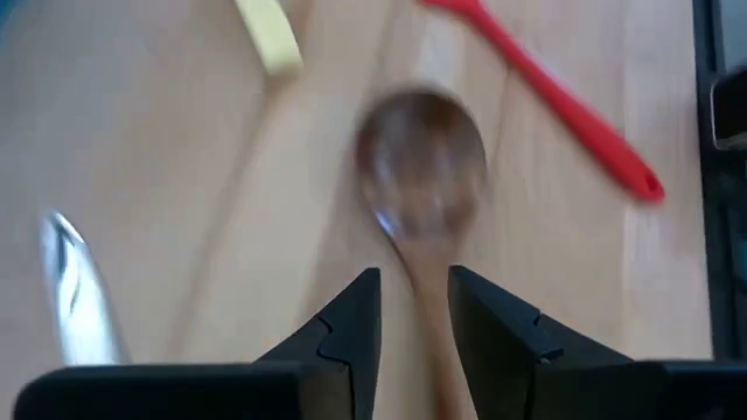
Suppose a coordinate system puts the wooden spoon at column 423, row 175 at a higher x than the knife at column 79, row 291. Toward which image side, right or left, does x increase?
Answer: right
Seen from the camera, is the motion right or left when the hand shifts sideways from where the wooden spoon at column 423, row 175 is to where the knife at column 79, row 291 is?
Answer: left
